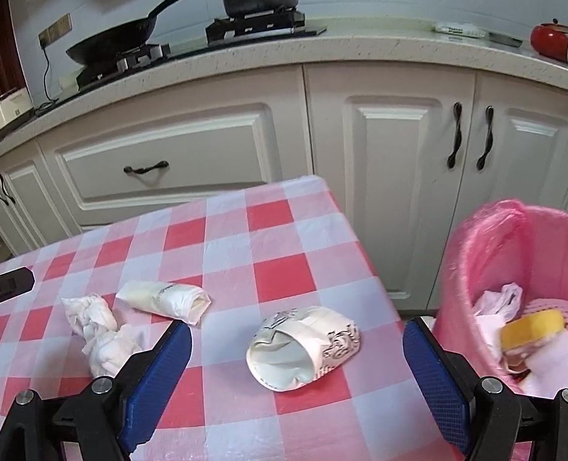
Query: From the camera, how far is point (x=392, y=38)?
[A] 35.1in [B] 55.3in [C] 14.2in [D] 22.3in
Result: C
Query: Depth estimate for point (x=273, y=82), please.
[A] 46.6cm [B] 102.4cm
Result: A
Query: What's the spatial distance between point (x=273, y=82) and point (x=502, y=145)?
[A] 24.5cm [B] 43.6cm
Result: B
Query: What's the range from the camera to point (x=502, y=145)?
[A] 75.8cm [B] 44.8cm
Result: B
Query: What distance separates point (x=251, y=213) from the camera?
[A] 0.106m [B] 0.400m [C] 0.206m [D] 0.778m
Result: B
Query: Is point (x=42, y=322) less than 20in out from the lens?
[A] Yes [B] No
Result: A
